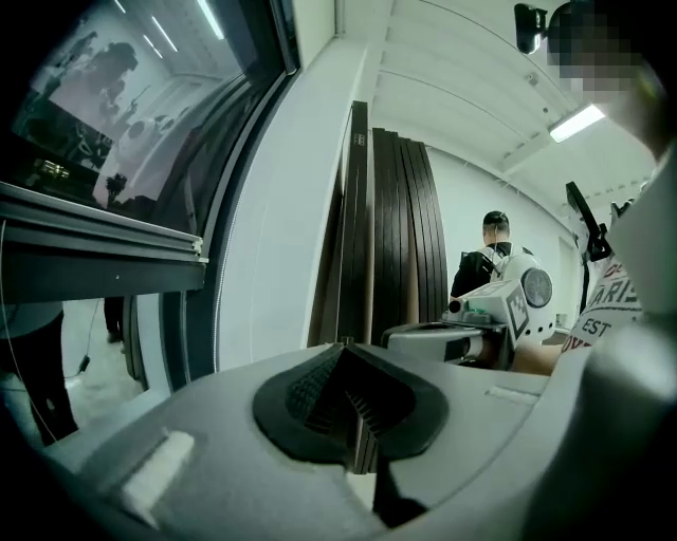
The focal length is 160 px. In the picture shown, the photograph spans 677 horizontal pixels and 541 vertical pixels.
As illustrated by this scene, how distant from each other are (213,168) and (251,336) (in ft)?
1.488

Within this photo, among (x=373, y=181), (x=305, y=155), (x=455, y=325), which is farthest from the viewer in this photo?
(x=373, y=181)

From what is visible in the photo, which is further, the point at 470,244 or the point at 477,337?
the point at 470,244

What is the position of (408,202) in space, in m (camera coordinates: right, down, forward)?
(0.272, -0.262, 0.575)

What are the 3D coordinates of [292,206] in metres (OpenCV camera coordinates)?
(-0.124, -0.162, 0.392)

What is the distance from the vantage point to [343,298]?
435 millimetres

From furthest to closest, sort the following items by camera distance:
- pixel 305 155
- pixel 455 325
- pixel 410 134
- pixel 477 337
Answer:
pixel 410 134 → pixel 305 155 → pixel 455 325 → pixel 477 337

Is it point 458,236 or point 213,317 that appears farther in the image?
point 458,236

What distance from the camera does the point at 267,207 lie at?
391mm

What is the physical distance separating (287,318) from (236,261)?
205mm

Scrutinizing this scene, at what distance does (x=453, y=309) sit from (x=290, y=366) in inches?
8.21

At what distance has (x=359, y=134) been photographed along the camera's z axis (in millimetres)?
455

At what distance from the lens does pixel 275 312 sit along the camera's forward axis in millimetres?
381

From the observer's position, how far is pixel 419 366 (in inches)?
2.68

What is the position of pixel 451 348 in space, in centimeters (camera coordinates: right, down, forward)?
(10.3, 7.4, 12.1)

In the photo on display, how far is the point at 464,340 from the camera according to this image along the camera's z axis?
0.398 feet

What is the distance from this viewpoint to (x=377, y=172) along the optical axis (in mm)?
573

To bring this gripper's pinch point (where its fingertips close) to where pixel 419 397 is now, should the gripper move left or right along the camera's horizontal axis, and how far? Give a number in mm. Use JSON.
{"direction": "right", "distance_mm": 22}

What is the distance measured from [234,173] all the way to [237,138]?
4.07 inches

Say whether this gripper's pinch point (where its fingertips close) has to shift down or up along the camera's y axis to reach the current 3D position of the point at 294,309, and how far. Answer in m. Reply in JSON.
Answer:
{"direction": "down", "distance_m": 0.048}

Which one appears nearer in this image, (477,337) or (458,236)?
(477,337)

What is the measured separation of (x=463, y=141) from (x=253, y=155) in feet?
8.121

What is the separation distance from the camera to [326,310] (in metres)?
0.480

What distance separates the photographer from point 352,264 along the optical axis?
439 millimetres

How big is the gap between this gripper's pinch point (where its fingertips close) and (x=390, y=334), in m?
0.049

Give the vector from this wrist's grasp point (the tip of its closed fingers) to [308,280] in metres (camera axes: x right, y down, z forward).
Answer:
(-0.085, -0.024, 0.276)

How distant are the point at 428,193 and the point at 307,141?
503 mm
